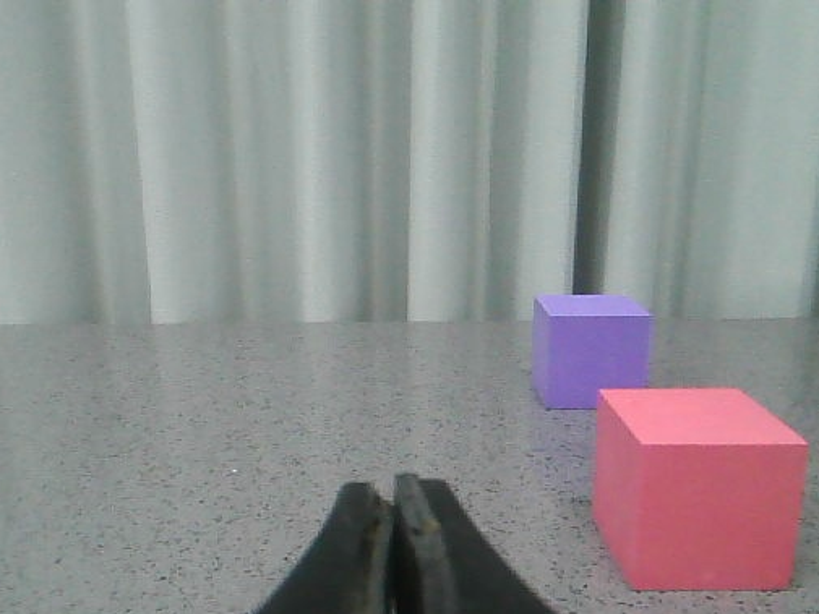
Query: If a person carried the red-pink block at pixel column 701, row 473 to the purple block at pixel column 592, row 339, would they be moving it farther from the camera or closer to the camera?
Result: Farther.
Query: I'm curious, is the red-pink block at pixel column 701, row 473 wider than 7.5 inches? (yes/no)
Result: No.
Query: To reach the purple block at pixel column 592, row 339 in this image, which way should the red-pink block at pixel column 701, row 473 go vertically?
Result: Up.
